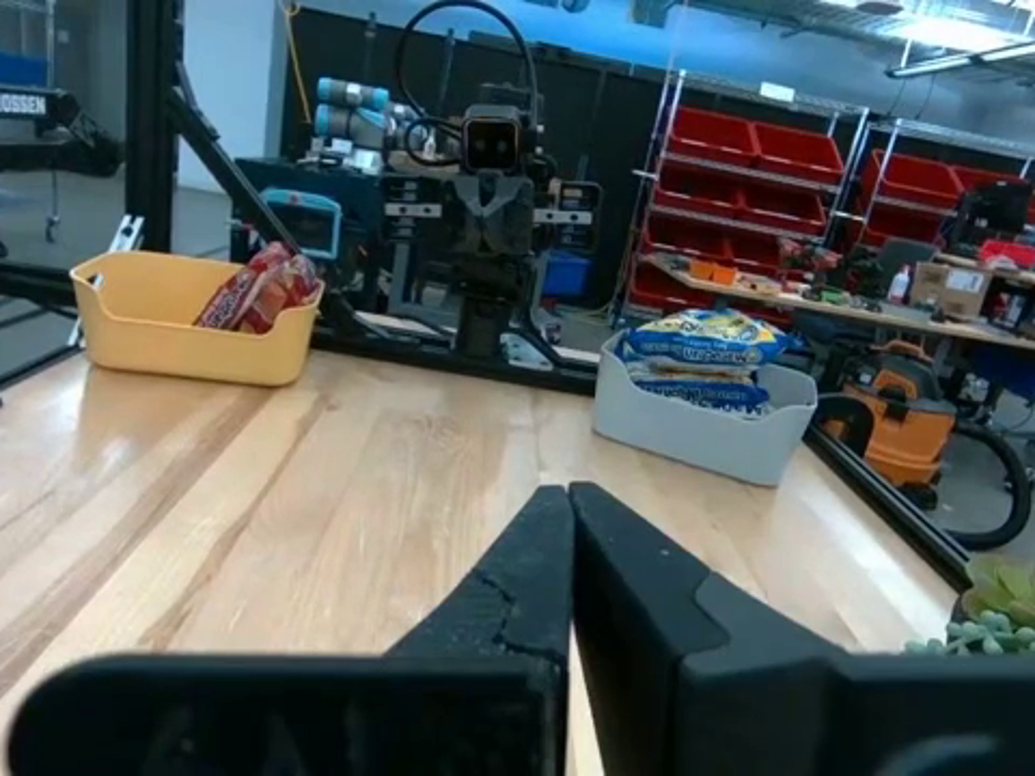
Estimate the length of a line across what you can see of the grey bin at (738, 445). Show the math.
Real size ≈ 18.1 cm
Opposite edges: (596, 388), (802, 432)
Size in pixels = √((802 − 596)² + (432 − 388)²) = 211 px
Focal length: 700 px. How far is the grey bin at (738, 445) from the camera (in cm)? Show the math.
Depth = focal length × real size / size in pixels = 700 × 18.1 / 211 = 60.0 cm
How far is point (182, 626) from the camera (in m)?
0.328
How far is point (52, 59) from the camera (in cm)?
414.8
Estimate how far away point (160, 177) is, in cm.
68.8
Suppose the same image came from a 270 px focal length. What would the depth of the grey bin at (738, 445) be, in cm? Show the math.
Depth = focal length × real size / size in pixels = 270 × 18.1 / 211 = 23.2 cm
